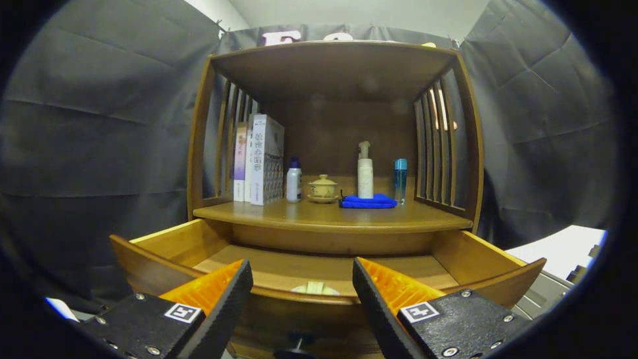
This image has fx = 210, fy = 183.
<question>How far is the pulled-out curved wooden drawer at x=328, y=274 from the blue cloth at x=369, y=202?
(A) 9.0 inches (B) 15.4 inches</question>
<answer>A</answer>
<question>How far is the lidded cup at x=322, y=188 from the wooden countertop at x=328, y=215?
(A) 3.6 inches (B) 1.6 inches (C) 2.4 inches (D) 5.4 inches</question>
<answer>D</answer>
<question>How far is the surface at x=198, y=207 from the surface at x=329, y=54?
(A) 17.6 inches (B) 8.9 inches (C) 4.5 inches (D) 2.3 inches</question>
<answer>A</answer>
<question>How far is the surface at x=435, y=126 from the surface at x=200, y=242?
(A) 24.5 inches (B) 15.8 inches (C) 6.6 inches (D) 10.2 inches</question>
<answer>A</answer>
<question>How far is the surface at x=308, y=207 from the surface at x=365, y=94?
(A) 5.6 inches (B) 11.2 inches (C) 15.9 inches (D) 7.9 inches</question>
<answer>C</answer>
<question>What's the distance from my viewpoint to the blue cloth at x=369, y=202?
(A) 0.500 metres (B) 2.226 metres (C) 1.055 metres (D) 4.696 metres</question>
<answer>A</answer>
